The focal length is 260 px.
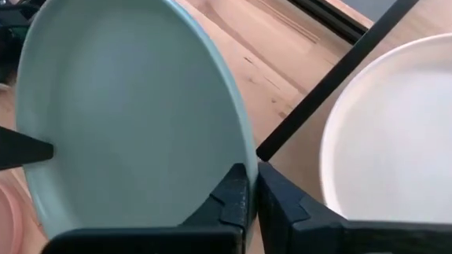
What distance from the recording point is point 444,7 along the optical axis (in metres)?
0.20

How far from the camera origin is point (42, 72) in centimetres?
17.1

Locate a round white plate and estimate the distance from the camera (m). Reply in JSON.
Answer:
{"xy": [403, 138], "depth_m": 0.181}

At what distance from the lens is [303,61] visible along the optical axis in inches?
14.24

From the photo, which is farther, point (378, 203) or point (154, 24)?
point (378, 203)

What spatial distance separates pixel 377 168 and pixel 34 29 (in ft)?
0.80

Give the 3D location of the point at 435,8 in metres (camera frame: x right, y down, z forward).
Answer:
(0.161, -0.091, 0.196)

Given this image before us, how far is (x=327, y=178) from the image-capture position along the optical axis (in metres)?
0.17

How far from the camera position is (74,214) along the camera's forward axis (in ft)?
0.60

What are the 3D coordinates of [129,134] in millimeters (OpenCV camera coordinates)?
(-58, 4, 154)

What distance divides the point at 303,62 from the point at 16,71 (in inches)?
19.27

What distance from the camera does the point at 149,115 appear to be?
0.14m

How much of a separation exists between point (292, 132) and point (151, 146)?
89mm

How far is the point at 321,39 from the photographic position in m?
0.36

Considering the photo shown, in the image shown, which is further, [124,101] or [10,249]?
[10,249]

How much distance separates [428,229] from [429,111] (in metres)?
0.19

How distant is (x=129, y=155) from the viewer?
0.516ft

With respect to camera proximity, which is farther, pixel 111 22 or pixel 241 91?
pixel 241 91
